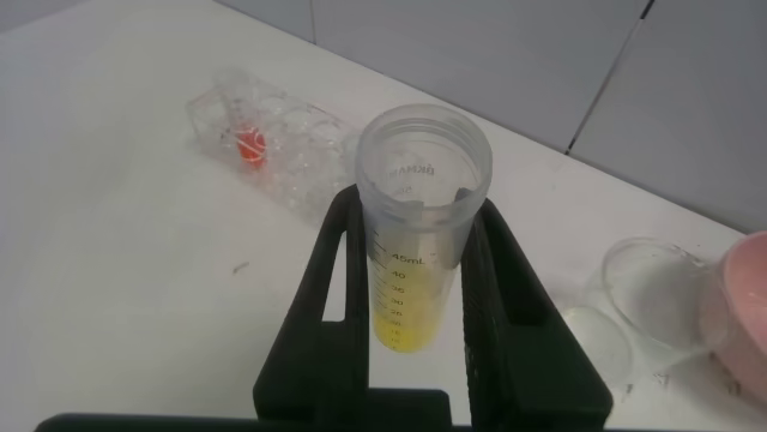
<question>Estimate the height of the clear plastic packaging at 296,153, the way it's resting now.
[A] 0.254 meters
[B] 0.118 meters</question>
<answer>[B] 0.118 meters</answer>
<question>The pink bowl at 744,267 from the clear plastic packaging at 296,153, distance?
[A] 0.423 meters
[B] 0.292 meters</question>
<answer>[A] 0.423 meters</answer>
